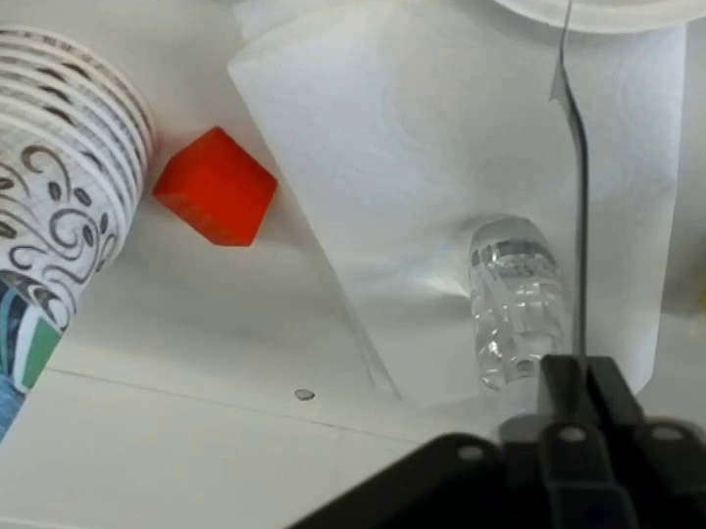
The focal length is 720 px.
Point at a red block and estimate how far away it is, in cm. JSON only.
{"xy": [215, 186], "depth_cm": 32.4}
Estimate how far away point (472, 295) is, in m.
0.389
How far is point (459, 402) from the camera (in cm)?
51.1
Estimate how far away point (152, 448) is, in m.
0.478
